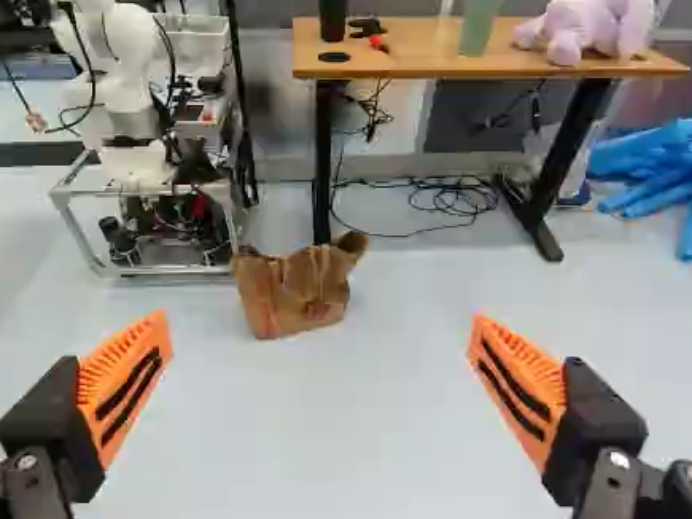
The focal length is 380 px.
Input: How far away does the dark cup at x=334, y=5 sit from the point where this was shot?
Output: 101.8cm
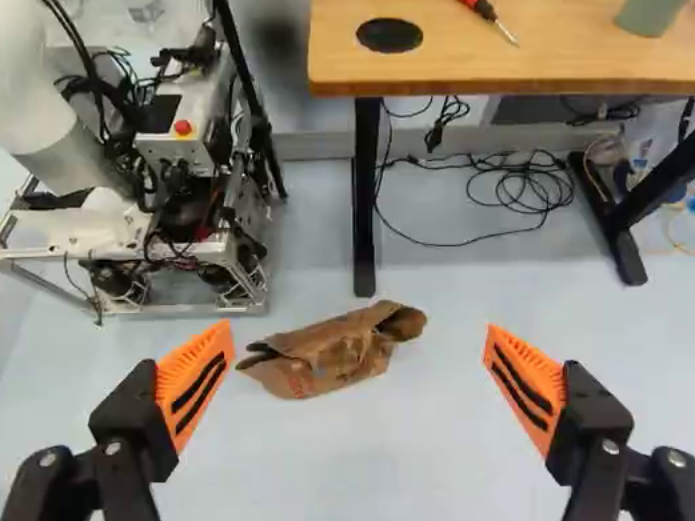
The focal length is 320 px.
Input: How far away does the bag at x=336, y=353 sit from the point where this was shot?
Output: 67.8cm
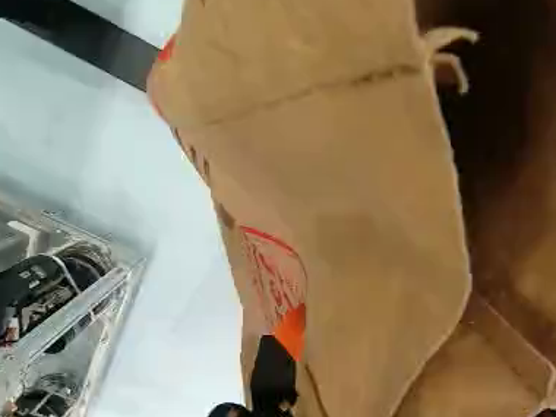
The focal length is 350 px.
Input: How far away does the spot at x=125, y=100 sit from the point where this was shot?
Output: 65.1cm
